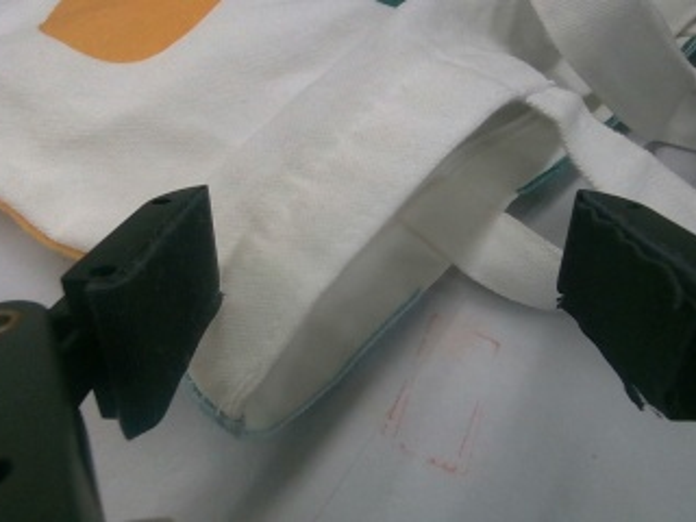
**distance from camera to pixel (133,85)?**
15cm.

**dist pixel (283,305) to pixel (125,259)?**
4cm.

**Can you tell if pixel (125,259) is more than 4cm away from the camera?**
Yes.

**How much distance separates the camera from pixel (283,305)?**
10cm.

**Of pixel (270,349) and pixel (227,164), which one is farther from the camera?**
Pixel (227,164).

